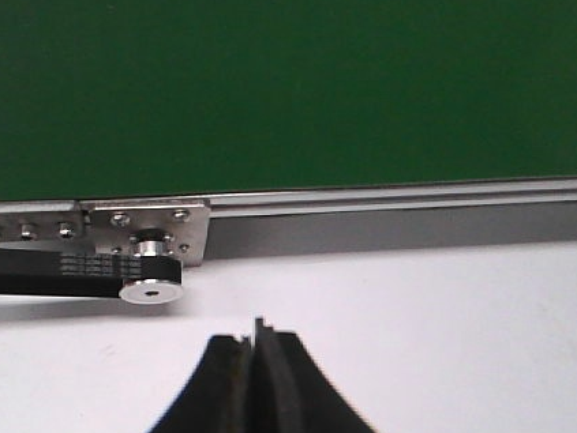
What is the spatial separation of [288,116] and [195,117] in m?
0.04

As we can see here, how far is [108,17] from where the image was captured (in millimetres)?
305

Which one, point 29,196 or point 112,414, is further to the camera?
point 112,414

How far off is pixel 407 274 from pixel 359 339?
45 mm

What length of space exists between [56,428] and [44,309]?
2.18 inches

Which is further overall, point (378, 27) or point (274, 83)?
point (378, 27)

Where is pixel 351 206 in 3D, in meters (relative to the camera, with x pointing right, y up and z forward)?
(0.028, 0.005, 0.298)

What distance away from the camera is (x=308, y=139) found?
11.55 inches

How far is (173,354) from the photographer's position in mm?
312

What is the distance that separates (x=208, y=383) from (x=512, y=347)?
0.27 m

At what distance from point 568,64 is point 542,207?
70 millimetres

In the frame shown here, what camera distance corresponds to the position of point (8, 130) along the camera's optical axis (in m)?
0.27

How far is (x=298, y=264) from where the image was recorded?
0.34 m

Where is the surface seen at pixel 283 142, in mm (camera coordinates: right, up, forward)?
(-2, 32, 291)

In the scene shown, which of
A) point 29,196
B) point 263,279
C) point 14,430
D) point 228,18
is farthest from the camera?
point 263,279

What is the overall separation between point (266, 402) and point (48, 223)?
0.608ft

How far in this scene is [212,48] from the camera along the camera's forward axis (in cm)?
30.6

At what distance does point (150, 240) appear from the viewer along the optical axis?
11.47 inches

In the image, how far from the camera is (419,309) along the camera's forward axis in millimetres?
342

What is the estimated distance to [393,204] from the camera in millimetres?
302

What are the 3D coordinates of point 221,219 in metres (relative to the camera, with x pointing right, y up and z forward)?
(-0.030, -0.002, 0.295)

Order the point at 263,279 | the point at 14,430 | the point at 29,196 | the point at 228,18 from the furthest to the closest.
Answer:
1. the point at 263,279
2. the point at 228,18
3. the point at 14,430
4. the point at 29,196

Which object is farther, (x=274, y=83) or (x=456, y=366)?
(x=456, y=366)
